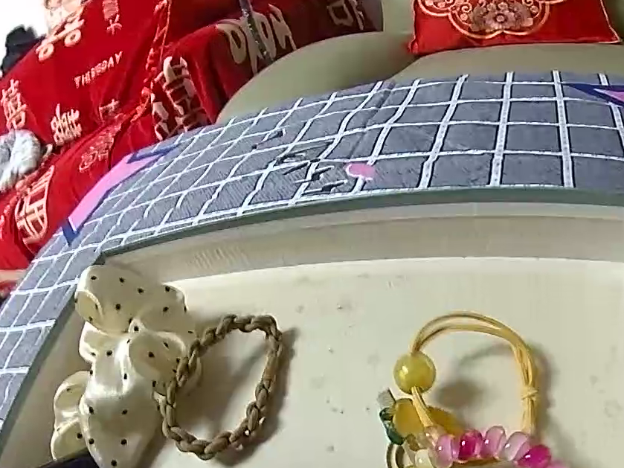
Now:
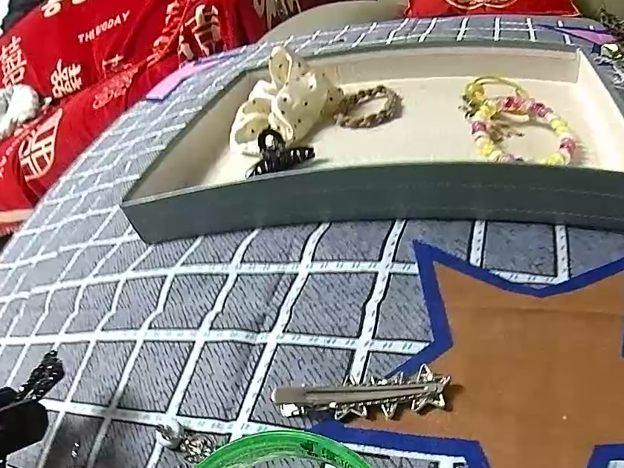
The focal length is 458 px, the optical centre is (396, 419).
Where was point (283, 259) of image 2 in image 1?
out of view
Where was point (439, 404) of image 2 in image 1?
out of view
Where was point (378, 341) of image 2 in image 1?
out of view
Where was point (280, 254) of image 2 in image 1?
out of view
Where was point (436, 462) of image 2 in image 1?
out of view
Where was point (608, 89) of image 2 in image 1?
out of view
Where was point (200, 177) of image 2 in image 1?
out of view
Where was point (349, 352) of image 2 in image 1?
out of view
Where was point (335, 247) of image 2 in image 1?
out of view
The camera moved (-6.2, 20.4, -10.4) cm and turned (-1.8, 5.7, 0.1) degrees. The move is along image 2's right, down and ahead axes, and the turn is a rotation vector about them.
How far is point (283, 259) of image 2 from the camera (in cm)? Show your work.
In image 1: out of view, so can't triangulate
Estimated depth ~ 21.0 cm
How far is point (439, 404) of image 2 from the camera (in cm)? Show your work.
In image 1: out of view, so can't triangulate
Estimated depth ~ 16.1 cm
